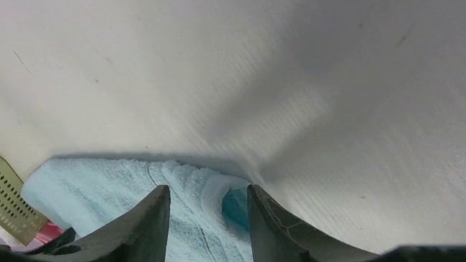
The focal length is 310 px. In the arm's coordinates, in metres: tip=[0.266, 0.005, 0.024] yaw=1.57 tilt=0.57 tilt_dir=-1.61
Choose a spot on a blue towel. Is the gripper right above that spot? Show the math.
Blue towel: at (81, 190)
Where the gripper would land: (228, 163)
Gap right in the image: about -0.181 m
Gap up in the image: about -0.166 m
Image right, in the arm's axes = (cos(yaw), sin(yaw)) = (cos(1.57), sin(1.57)) = (0.001, 1.000)
Image up, in the arm's axes = (-sin(yaw), cos(yaw)) = (-1.000, 0.001)
Move = gap right * image right + gap up * image up = -0.181 * (0.001, 1.000) + (-0.166) * (-1.000, 0.001) = (0.166, -0.181) m
New position = tip + move = (0.266, 0.005) + (0.166, -0.181) = (0.432, -0.176) m
Length of the move = sqrt(0.166^2 + (-0.181)^2) = 0.246 m
Lined up (within 0.02 m)? 0.246 >= 0.02, so no
